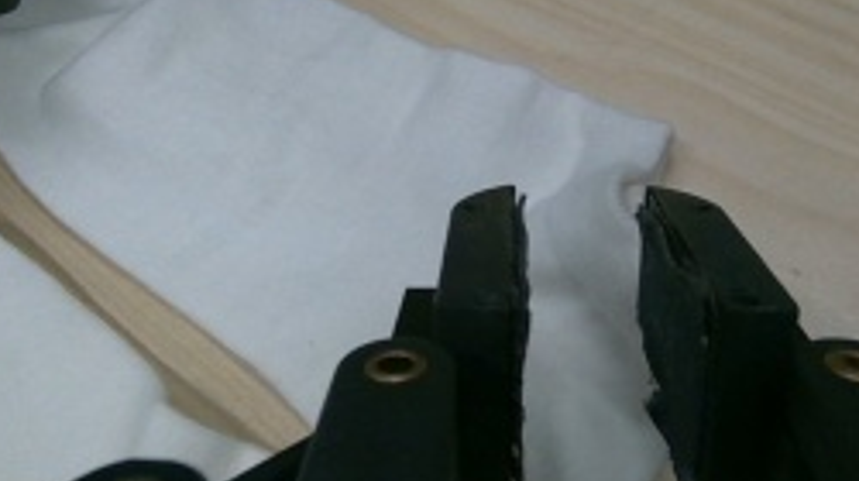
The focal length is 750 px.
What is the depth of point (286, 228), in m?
0.16
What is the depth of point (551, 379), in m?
0.14
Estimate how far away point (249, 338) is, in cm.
14.7
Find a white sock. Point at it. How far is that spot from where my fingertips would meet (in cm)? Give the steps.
Where the fingertips would meet: pixel (572, 259), depth ≈ 11.2 cm
White sock: pixel (238, 132), depth ≈ 17.1 cm
Ahead = object depth - fingertip depth = 17.1 - 11.2 = 5.9 cm
Right of the fingertips ≈ -7.2 cm
Down from the fingertips ≈ -2.5 cm
Straight-line distance = √(ahead² + right² + down²) = √(5.9² + (-7.2)² + (-2.5)²) = 9.6 cm
